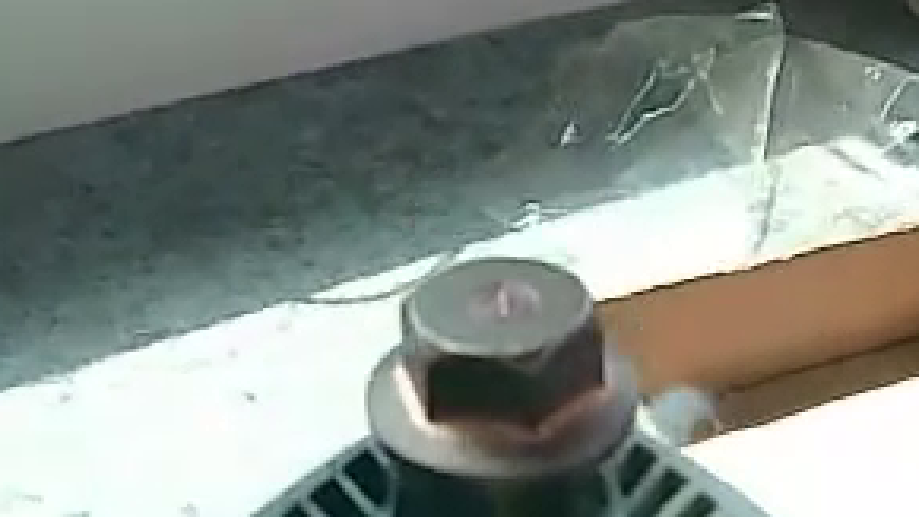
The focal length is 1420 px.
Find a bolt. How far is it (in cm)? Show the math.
Pixel: (502, 340)
Endpoints: (404, 345), (603, 345)
Span in the image = 603 - 404 = 199 px
Physical span ≈ 1.6 cm
Depth = focal length × physical span / span in the image = 1420 × 1.6 / 199 = 11.4 cm
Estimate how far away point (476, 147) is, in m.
0.510
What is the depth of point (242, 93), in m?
0.526
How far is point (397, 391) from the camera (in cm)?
12.0
